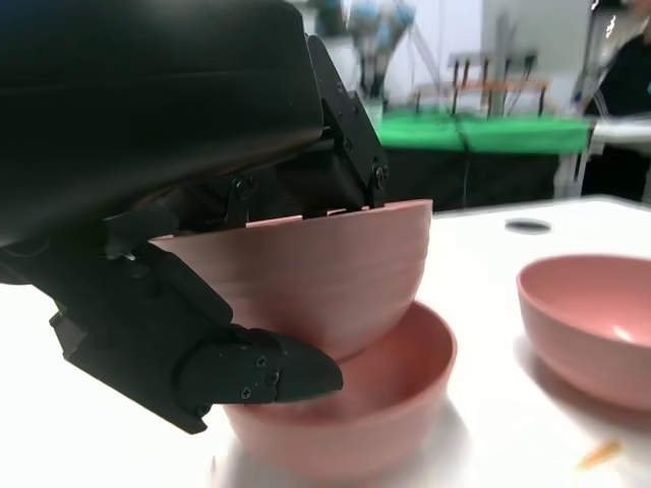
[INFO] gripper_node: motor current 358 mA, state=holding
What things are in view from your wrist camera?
Pink bowls, a black gripper, a white table, a small orange piece on the table, and a blurry background with a green-topped surface.
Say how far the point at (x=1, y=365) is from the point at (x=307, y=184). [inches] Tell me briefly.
I'd say 11.5 inches.
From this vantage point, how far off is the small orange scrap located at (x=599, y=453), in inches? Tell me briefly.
Close to 7.5 inches.
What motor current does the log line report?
358 mA
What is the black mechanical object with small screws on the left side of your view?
It is my gripper, which is holding a pink bowl.
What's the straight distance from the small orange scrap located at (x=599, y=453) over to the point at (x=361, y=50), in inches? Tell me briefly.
49.9 inches
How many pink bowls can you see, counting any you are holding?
Three bowls.
